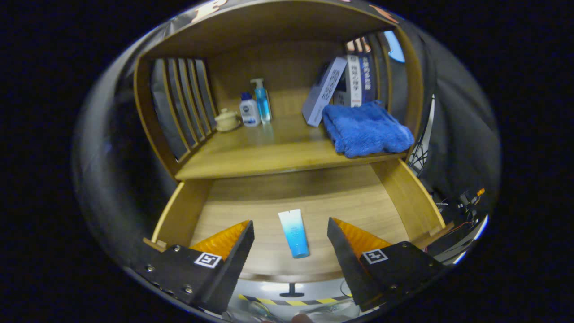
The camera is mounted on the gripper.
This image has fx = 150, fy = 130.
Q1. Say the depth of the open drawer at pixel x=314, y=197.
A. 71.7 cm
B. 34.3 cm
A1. B

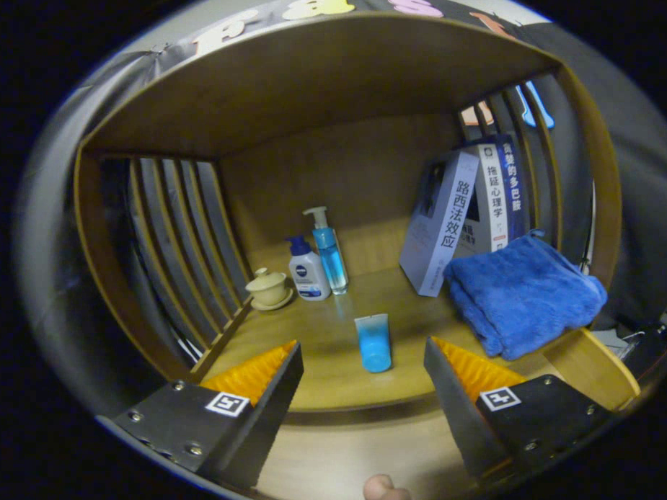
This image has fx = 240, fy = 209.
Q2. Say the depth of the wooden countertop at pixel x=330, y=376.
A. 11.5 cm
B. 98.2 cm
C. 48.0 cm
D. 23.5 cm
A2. D

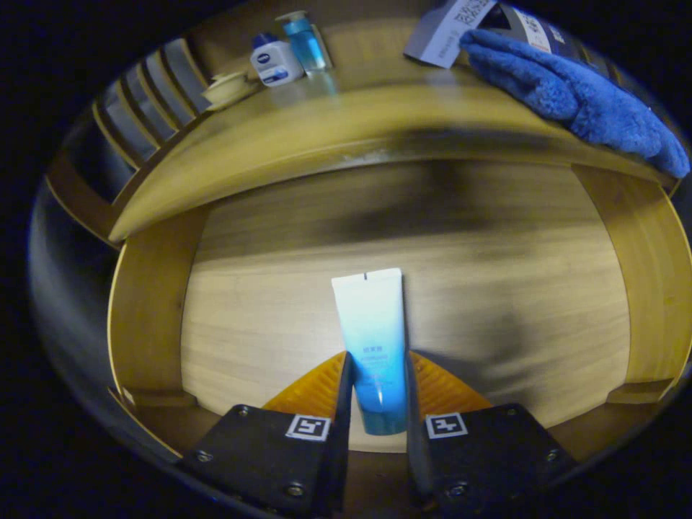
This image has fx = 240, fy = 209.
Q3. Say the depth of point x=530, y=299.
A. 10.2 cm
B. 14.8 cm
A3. B

